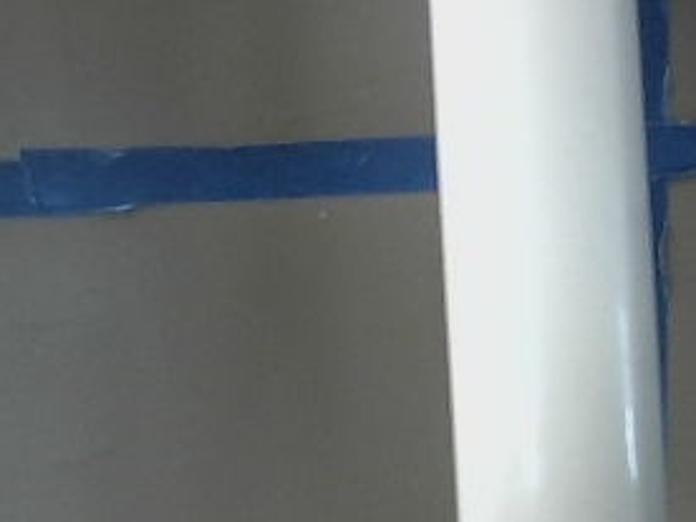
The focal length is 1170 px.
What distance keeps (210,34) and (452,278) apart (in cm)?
7.7

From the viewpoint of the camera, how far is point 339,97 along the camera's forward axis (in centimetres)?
19.2

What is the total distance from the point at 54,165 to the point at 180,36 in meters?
0.031

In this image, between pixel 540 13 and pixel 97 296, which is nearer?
pixel 540 13

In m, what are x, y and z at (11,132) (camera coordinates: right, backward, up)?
(-0.054, -0.200, 0.021)

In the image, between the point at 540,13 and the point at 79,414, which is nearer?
the point at 540,13

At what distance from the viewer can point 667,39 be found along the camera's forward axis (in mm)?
183

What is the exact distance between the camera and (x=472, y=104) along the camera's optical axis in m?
0.127

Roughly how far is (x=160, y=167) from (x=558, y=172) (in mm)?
94

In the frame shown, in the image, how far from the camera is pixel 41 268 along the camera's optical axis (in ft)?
0.685

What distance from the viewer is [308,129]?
0.639 ft

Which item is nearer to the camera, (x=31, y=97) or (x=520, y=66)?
(x=520, y=66)

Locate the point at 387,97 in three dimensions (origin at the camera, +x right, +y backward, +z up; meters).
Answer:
(0.006, -0.192, 0.027)

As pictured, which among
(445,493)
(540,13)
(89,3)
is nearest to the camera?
(540,13)

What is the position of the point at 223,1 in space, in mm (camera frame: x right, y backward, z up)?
(-19, -188, 41)

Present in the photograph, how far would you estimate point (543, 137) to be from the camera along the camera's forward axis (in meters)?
0.123

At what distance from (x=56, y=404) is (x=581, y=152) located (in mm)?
127

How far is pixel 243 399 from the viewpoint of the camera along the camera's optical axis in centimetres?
21.5

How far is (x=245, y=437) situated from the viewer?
8.55 inches

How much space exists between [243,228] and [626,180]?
9.1 cm

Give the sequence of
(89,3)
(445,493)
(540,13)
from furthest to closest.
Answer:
(445,493)
(89,3)
(540,13)

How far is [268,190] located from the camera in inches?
7.85

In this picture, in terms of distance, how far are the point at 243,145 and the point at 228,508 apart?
70 mm
